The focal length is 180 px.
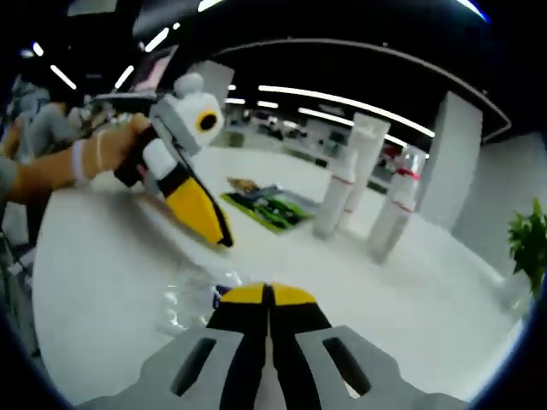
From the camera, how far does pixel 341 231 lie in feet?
0.908

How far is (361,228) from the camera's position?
31.6 centimetres

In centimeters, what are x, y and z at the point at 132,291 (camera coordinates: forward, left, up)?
(8.7, 9.6, -6.0)

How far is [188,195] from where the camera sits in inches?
4.75

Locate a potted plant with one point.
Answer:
(530, 243)

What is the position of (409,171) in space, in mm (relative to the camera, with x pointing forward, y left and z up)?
(202, -200, 48)

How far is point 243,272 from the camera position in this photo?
145 mm

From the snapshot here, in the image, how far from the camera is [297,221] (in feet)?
0.841

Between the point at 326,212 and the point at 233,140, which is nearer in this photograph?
the point at 326,212

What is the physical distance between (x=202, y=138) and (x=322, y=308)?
0.214 meters

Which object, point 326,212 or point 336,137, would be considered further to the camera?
point 336,137

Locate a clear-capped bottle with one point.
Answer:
(396, 209)

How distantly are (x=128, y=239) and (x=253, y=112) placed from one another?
506.6 centimetres

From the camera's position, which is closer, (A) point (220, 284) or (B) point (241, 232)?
(A) point (220, 284)

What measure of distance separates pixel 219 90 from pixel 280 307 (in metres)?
4.947

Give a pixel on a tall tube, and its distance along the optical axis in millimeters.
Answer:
(366, 162), 242 millimeters

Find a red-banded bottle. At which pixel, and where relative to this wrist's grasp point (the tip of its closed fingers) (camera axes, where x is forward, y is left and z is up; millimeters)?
[335,198], offset (87, -69, 63)

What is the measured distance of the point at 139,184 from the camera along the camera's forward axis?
0.226 meters

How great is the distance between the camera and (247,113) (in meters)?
4.518

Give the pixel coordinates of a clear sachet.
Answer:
(190, 299)

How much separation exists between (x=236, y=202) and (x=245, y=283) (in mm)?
146

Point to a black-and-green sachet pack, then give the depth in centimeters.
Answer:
(273, 207), 28.1 centimeters

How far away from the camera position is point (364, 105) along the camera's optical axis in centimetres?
340.6
